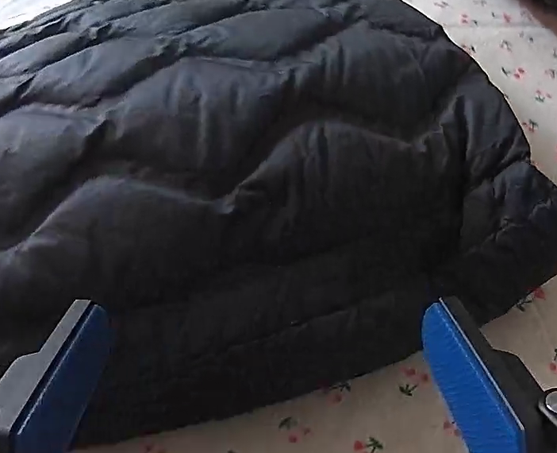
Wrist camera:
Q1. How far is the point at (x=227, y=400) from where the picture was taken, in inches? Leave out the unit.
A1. 7.4

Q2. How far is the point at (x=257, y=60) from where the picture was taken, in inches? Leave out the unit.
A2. 9.2

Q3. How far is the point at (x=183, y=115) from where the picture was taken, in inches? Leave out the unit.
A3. 7.9

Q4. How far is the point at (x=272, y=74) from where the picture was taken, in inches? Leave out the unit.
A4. 8.5

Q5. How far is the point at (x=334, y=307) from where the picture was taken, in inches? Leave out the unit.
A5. 7.5

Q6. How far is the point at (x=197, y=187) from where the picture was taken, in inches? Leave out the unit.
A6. 7.4

